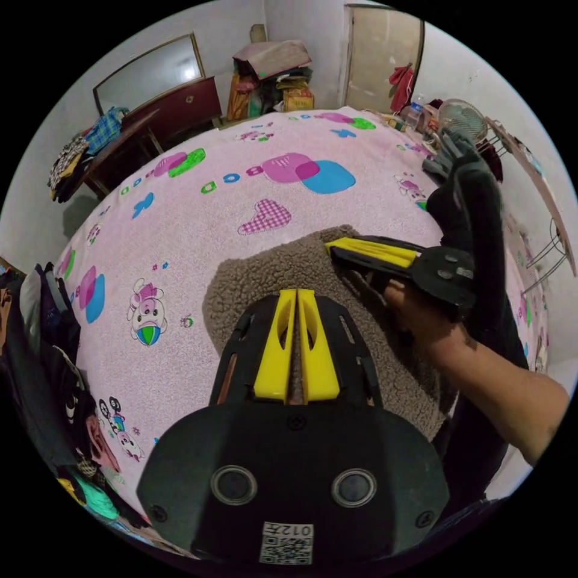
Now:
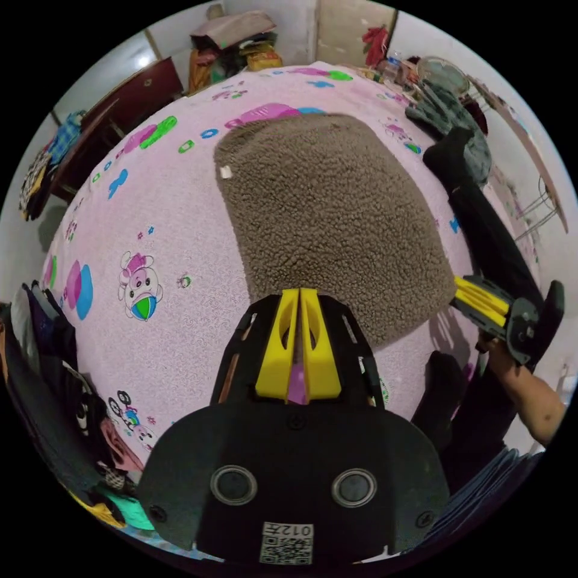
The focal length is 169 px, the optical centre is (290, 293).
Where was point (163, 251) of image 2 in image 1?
[173, 289]
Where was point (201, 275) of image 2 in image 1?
[203, 320]
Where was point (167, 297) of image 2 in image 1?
[170, 331]
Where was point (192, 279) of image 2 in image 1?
[194, 321]
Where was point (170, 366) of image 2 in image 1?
[162, 391]
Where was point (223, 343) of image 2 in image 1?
[212, 384]
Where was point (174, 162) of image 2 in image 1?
[196, 202]
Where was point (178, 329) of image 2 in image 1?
[175, 362]
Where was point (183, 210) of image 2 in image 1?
[196, 254]
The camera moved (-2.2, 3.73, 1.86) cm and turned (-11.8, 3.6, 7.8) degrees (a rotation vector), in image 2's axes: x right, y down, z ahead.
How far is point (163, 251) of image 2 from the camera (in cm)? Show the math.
In image 1: (173, 289)
Lens distortion: too large to triangulate
Estimated depth: about 22.0 cm
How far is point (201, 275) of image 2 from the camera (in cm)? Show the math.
In image 1: (203, 320)
Lens distortion: too large to triangulate
Estimated depth: about 22.0 cm
